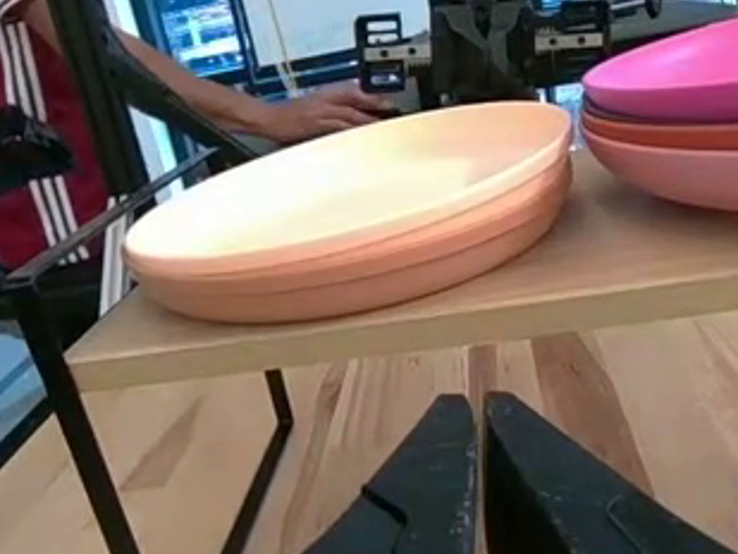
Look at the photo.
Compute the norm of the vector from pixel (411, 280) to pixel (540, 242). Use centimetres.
6.0 cm or so.
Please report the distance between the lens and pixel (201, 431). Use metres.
Pixel (201, 431) sits about 0.515 m away.
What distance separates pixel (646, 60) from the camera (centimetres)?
34.1 cm from the camera.
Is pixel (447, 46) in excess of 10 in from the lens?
Yes
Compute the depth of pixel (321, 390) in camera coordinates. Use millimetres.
Maybe 536 mm.
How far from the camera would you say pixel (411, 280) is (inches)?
Maybe 9.9 in.
